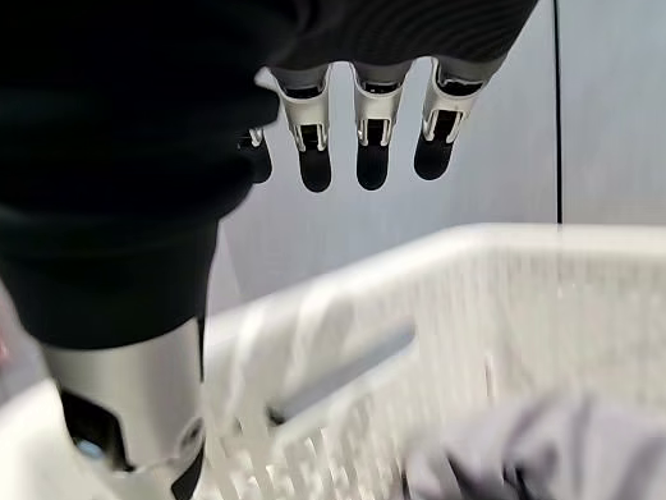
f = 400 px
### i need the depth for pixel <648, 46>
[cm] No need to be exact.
42 cm from the camera.

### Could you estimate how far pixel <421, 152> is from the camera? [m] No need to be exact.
Its depth is about 0.16 m.

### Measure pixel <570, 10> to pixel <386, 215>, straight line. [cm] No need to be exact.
35 cm

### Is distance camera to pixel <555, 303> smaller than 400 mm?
yes

